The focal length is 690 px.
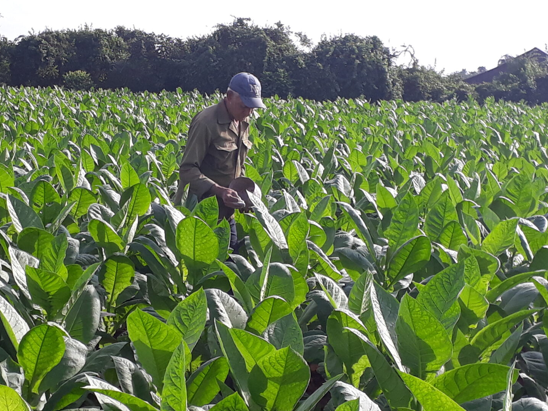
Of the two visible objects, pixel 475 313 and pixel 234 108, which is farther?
pixel 234 108

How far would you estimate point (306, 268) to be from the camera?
2452mm

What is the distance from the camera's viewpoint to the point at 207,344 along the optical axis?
2008 mm

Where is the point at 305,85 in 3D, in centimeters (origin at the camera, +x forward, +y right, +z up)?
(3091, 134, 521)

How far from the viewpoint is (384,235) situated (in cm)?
282

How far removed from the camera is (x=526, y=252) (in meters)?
2.73

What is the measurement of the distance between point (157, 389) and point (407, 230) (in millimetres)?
1442

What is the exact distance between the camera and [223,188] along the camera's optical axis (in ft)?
15.3

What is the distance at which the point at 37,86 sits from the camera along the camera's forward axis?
35.6 m

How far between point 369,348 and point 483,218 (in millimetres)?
2272

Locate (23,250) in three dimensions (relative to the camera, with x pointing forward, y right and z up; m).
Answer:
(2.56, -0.94, -0.17)

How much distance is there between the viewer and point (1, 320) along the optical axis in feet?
6.66

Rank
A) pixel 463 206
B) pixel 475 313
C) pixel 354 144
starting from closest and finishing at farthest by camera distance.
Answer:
pixel 475 313
pixel 463 206
pixel 354 144

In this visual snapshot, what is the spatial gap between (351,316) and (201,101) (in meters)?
17.4

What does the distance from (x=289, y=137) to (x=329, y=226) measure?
5.33 meters

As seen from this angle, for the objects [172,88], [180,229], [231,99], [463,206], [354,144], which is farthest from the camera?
[172,88]

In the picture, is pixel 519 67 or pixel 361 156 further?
pixel 519 67

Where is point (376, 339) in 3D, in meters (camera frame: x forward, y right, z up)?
(1.72, 0.26, -0.34)

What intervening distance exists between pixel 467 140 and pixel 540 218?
5.89 m

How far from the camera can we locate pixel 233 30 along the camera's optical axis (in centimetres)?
3397

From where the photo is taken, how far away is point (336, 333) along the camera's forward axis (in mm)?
1631

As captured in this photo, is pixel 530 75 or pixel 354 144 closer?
pixel 354 144

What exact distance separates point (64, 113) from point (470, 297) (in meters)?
11.6
